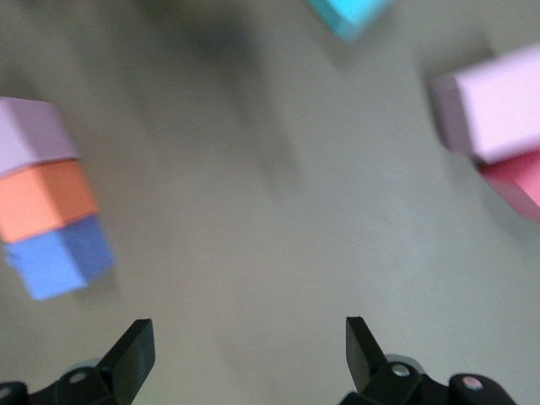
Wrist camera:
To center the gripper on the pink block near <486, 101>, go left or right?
right
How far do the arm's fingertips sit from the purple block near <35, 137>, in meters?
0.275 m
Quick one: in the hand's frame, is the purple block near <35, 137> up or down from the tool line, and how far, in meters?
up 0.105 m
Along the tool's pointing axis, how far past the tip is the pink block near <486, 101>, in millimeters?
93 mm
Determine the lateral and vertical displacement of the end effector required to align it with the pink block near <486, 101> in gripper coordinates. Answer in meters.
right 0.173 m, then up 0.127 m
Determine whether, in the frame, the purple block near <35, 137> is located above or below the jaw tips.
above
